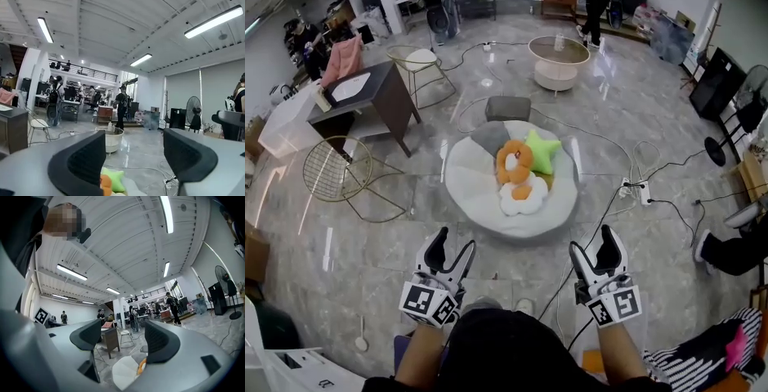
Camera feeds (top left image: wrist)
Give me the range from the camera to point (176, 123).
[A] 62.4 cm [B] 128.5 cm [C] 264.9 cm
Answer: C
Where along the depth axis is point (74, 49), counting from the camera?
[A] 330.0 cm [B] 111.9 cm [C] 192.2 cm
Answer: A
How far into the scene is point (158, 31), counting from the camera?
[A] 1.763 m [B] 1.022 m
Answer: A
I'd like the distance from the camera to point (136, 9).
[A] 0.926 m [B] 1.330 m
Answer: B
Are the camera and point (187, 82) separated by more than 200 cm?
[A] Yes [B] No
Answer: A
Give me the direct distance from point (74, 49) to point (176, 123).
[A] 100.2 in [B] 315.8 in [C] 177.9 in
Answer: C
